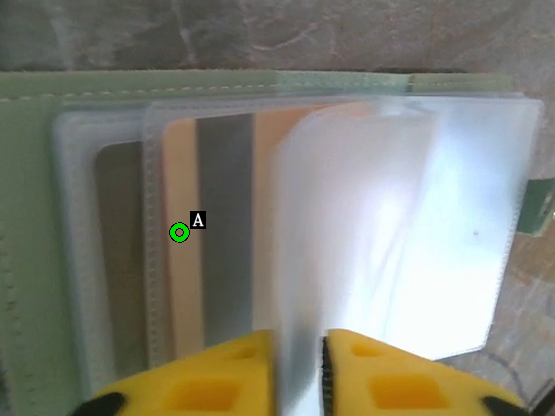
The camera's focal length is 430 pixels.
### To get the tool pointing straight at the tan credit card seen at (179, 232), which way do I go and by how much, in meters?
0.023m left, then 0.030m up

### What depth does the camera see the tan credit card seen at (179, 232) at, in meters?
~0.080m

